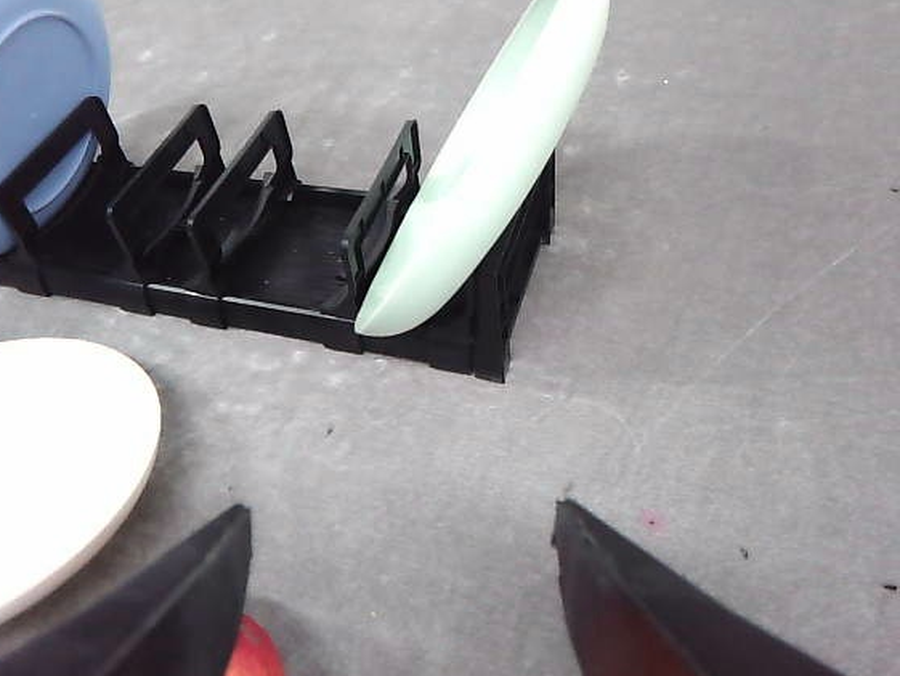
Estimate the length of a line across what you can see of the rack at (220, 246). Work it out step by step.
Actual span ≈ 11.5 cm
Edge pixels: (221, 326), (259, 125)
Span in pixels = √((259 - 221)² + (326 - 125)²) = 205 px
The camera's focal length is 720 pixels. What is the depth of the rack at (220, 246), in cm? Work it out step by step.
Distance = focal length · actual span / span in pixels = 720 · 11.5 / 205 = 40.4 cm
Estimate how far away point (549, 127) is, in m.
0.257
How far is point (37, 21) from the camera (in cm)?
38.7
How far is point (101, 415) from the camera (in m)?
0.392
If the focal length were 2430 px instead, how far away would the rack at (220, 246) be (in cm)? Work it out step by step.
Distance = focal length · actual span / span in pixels = 2430 · 11.5 / 205 = 136.3 cm
